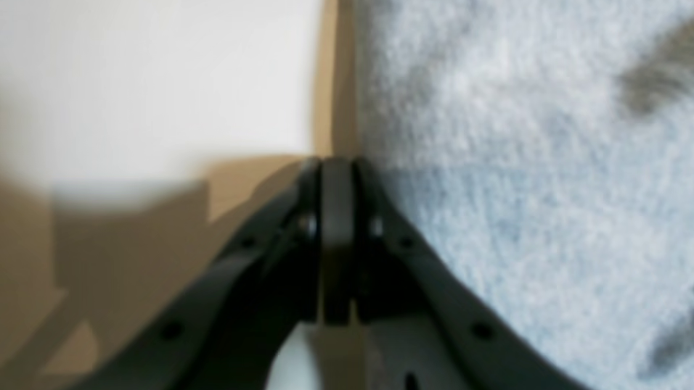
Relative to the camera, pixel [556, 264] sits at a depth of 5.1in.
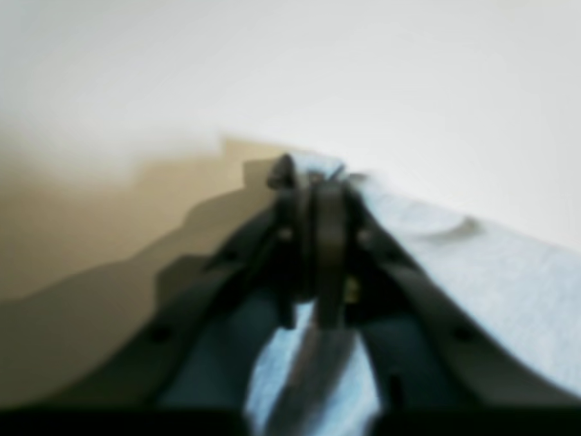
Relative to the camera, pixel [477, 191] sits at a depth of 5.8in.
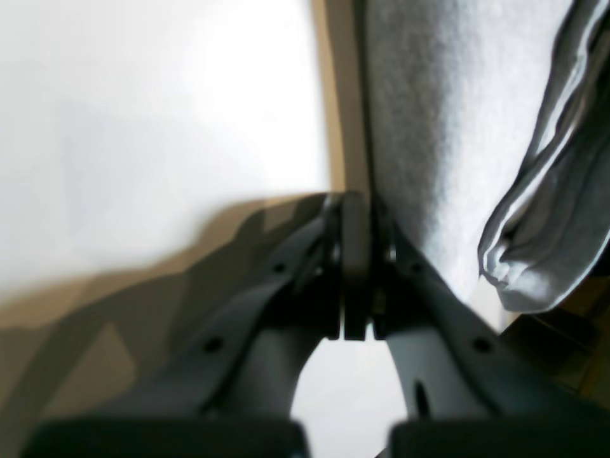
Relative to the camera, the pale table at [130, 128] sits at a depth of 3.3in.
